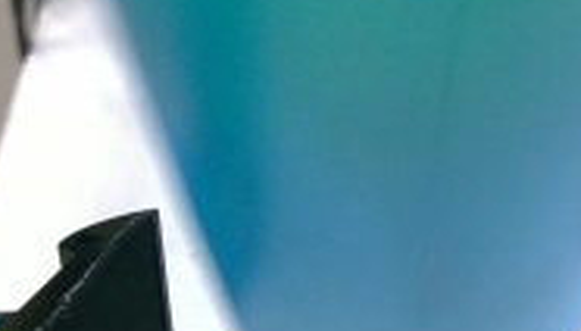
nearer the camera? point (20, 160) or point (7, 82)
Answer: The nearer to the camera, of point (20, 160) and point (7, 82), is point (20, 160).
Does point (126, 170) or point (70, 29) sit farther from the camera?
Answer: In this photo, of point (126, 170) and point (70, 29), the more distant one is point (70, 29).
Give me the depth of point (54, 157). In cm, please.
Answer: Point (54, 157) is at a depth of 29.9 cm.
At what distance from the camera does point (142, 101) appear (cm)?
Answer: The scene depth at point (142, 101) is 31.2 cm.
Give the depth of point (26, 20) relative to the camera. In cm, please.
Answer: Looking through the camera, point (26, 20) is about 34.3 cm away.
